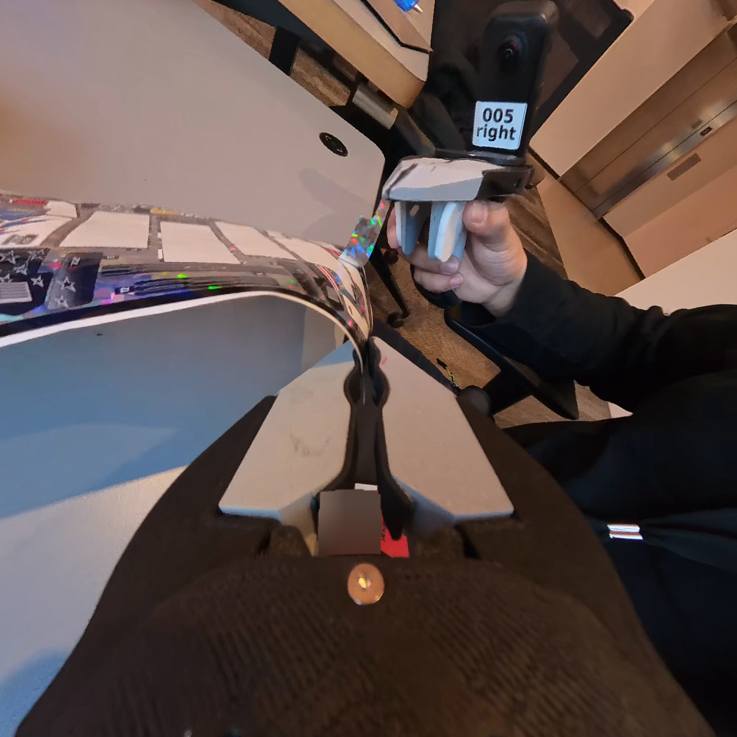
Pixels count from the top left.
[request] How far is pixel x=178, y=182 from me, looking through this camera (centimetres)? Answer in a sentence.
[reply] Pixel x=178, y=182 has a depth from the camera of 20.8 centimetres.
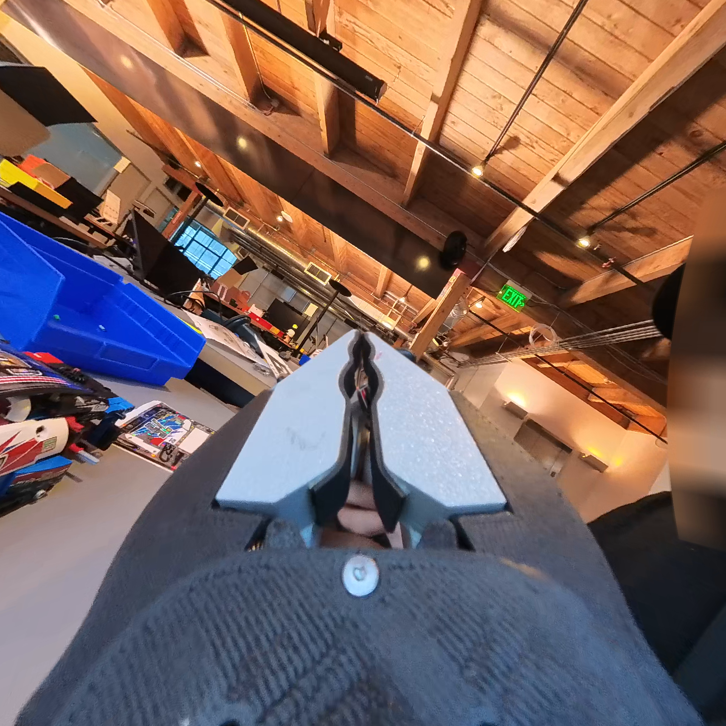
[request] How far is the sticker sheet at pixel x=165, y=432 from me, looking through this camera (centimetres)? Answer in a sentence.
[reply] The sticker sheet at pixel x=165, y=432 has a depth from the camera of 37.2 centimetres.
